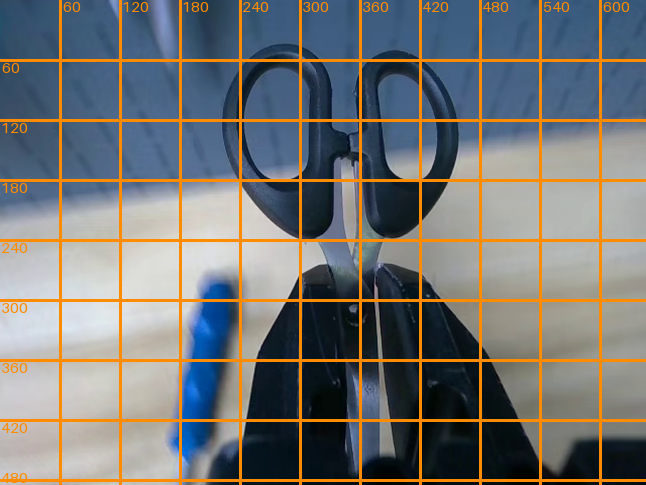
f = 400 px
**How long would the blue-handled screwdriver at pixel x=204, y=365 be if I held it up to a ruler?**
9.4cm.

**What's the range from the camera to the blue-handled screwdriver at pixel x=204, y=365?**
19.9cm.

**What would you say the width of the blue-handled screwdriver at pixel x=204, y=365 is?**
1.9cm.

